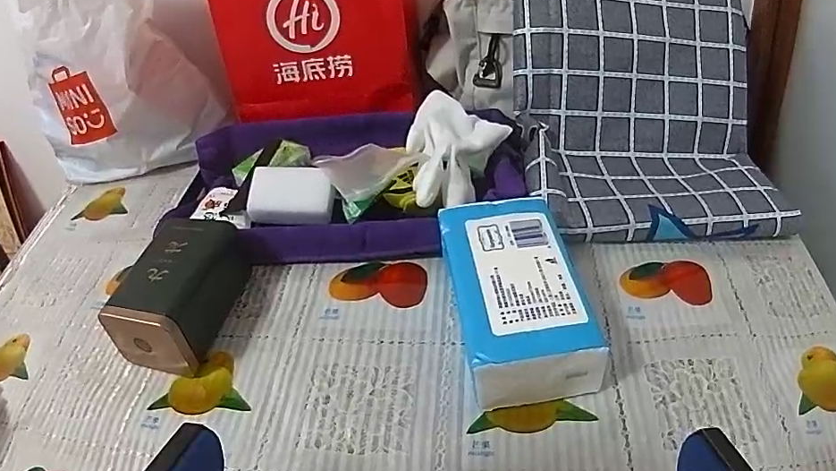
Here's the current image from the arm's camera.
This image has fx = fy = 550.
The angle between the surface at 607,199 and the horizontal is 7 deg.
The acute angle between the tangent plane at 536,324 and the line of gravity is 86 deg.
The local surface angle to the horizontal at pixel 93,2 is 90 deg.
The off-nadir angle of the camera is 51 deg.
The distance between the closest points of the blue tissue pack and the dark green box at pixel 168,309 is 6.6 inches.
